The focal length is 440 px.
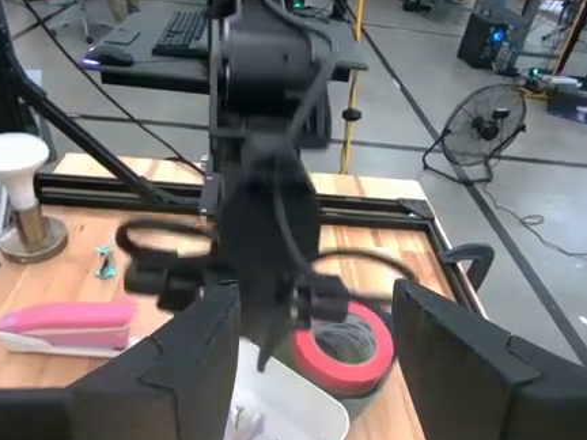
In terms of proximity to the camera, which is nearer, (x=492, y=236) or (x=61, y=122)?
(x=61, y=122)

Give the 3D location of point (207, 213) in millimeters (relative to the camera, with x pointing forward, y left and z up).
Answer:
(764, 151, 10)

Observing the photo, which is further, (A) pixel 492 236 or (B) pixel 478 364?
(A) pixel 492 236

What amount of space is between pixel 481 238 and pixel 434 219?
1.699 meters

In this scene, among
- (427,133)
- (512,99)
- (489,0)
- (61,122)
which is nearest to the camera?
(61,122)

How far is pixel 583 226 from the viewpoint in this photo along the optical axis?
2.594 m

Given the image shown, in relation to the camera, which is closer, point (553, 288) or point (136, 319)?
point (136, 319)

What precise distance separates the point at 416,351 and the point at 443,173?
2982 millimetres

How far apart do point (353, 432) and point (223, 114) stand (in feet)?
1.323

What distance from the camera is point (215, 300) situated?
0.290ft

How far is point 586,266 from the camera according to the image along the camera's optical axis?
2.287m

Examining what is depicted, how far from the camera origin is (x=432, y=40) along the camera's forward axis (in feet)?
18.820

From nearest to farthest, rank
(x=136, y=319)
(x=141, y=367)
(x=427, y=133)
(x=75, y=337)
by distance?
(x=141, y=367), (x=75, y=337), (x=136, y=319), (x=427, y=133)

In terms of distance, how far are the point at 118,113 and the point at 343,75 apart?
2.231 metres

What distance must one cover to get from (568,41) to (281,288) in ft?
16.115

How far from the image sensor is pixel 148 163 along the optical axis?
90.0cm

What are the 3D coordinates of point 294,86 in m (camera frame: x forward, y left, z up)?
(0.293, 0.000, 0.089)

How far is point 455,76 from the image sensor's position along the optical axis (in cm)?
463.9

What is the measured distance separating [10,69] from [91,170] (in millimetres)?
254

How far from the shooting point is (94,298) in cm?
61.1

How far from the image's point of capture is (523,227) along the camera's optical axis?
2.516 metres

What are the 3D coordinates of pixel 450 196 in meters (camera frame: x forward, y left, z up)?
(2.694, -0.949, 0.143)

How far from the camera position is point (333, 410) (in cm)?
44.7
